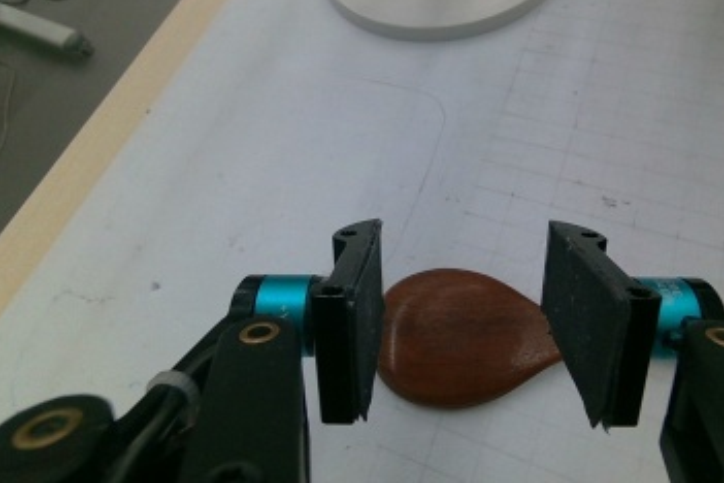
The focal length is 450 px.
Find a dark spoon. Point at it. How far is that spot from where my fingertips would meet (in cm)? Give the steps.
Where the fingertips would meet: pixel (459, 264), depth ≈ 11.4 cm
Dark spoon: pixel (461, 335), depth ≈ 22.8 cm
Ahead = object depth - fingertip depth = 22.8 - 11.4 = 11.4 cm
Right of the fingertips ≈ 1.1 cm
Down from the fingertips ≈ 4.4 cm
Distance = √(ahead² + right² + down²) = √(11.4² + 1.1² + 4.4²) = 12.3 cm
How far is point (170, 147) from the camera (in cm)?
32.6
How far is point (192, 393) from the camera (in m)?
0.065
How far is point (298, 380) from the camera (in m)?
0.060
